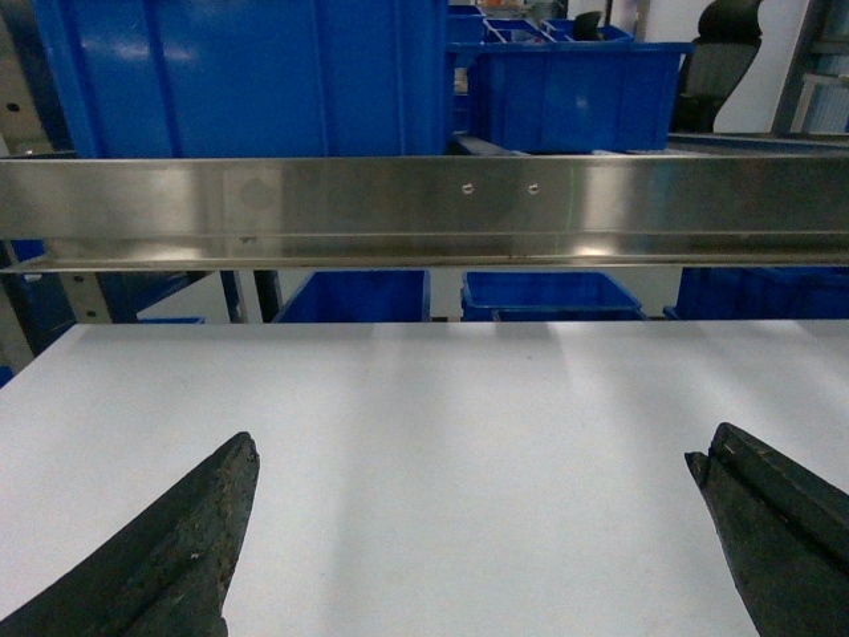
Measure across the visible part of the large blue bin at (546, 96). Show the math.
Physical size ~ 34.3 cm
Endpoints: (470, 96), (674, 96)
Size in pixels = 674 - 470 = 204 px
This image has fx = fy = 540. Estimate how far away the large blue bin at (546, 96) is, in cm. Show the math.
Depth = focal length * physical size / size in pixels = 540 * 34.3 / 204 = 90.8 cm
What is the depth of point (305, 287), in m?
1.356
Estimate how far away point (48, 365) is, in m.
0.508
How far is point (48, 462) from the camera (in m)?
0.400
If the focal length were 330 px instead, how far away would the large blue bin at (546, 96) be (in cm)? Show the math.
Depth = focal length * physical size / size in pixels = 330 * 34.3 / 204 = 55.5 cm
